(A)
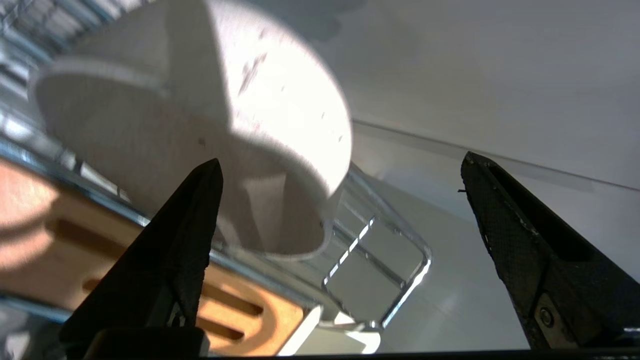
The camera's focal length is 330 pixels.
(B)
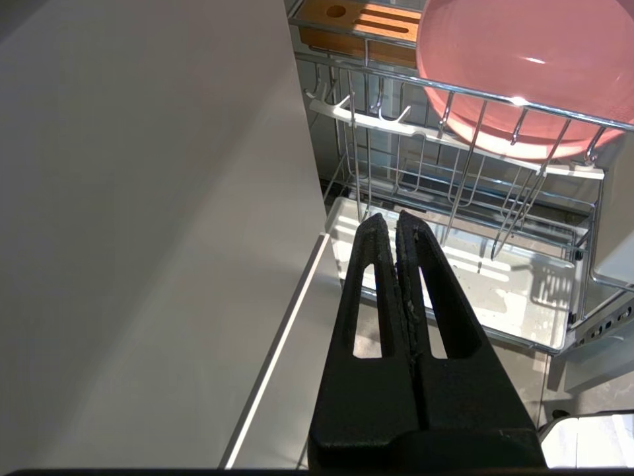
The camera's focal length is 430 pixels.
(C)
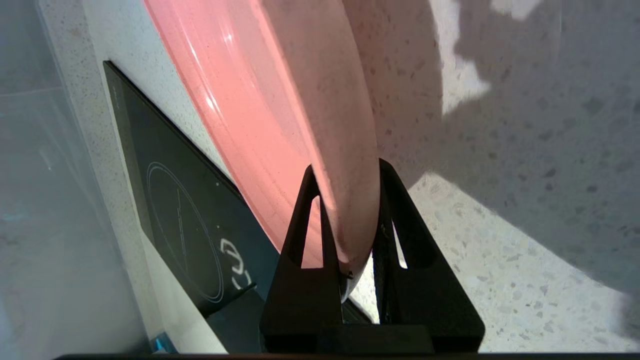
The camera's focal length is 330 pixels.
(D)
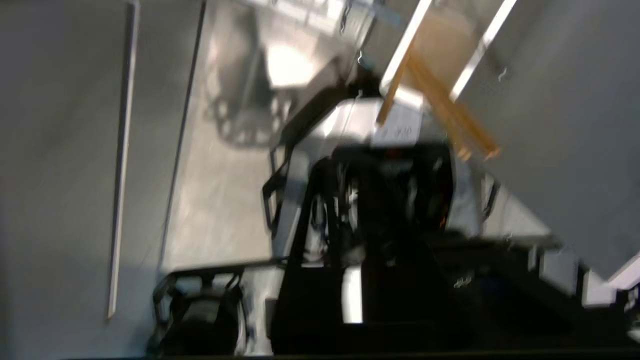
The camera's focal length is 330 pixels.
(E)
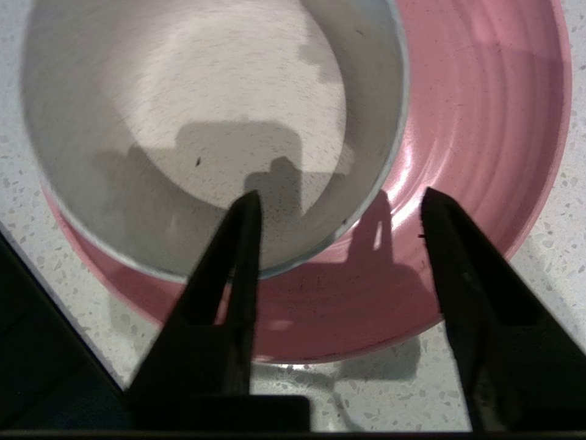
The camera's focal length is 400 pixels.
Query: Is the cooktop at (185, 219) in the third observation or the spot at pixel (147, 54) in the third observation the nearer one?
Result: the spot at pixel (147, 54) in the third observation
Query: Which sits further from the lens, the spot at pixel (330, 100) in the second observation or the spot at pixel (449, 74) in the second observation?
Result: the spot at pixel (330, 100) in the second observation
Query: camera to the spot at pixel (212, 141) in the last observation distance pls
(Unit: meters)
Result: about 0.168 m
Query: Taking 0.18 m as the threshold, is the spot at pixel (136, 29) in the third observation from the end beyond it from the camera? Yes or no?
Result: yes
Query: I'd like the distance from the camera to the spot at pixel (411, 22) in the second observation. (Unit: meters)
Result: about 0.412 m
